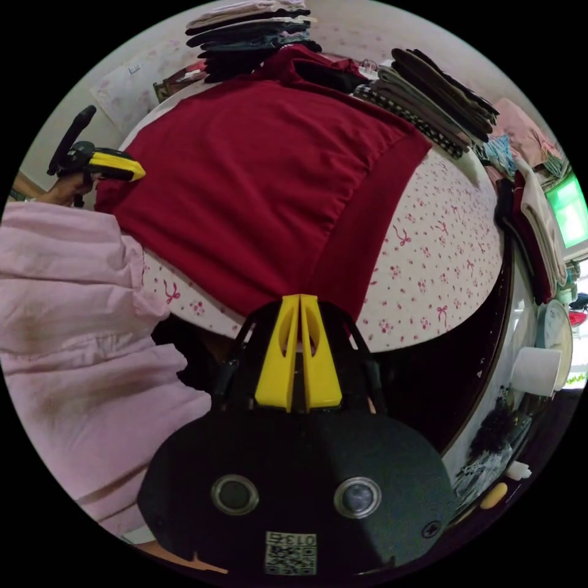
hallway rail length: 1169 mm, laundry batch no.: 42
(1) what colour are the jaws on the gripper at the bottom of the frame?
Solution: The gripper jaws are yellow.
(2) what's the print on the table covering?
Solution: small pink flowers and bows on white
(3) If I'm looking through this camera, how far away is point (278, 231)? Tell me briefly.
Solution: 19.4 cm, roughly.
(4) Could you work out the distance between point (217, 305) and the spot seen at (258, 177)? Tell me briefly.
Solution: Close to 18.2 cm.
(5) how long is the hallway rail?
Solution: The hallway rail is 1169 mm long.
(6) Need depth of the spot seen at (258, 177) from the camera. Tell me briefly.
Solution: About 20.3 cm.
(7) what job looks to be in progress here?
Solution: folding clothes
